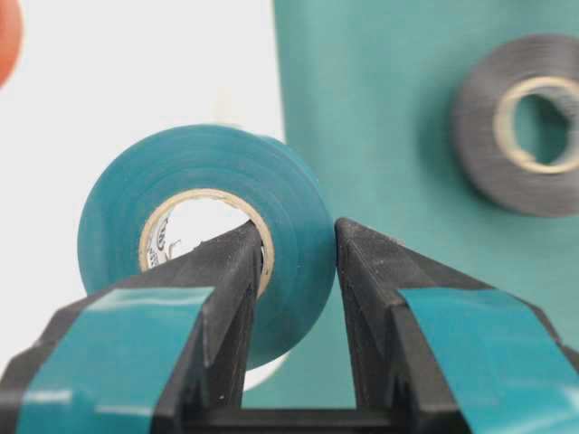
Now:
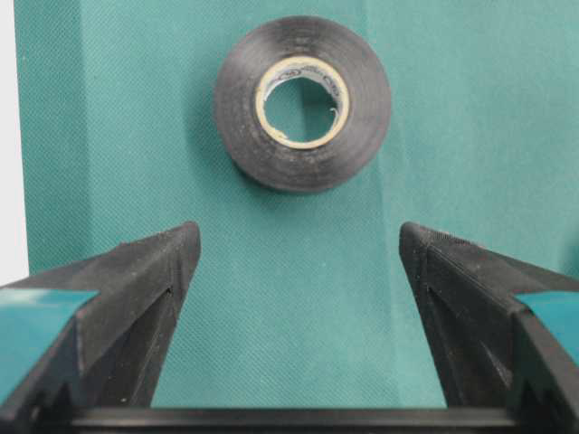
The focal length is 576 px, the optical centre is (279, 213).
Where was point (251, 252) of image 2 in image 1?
[478, 268]
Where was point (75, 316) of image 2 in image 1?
on the gripper
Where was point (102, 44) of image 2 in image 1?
[335, 60]
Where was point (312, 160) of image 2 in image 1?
[554, 183]
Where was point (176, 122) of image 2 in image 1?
[407, 138]
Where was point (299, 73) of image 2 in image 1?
[535, 91]
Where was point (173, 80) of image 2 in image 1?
[404, 96]
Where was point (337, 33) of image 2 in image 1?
out of view
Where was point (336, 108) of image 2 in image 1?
[568, 125]
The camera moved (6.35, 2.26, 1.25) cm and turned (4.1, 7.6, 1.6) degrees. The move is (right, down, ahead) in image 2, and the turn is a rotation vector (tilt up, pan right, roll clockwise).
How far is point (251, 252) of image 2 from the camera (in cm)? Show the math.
In image 1: (478, 268)
Lens distortion: small
With the camera's turn undone = (478, 268) rotated by (-4.1, -7.6, -1.6) degrees = (399, 303)
Disparity in x = 399 - 251 = 148 px
Pixels from centre = 399 - 279 = 120 px
Depth = (focal length * move right - pixels from centre * move ahead) / disparity = (576 * 6.35 - 120 * 1.25) / 148 = (3657.6 - 150) / 148 = 3507.6 / 148 = 23.7 cm
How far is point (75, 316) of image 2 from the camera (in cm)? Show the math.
In image 1: it moves with the camera, so can't triangulate
Depth: about 9.6 cm
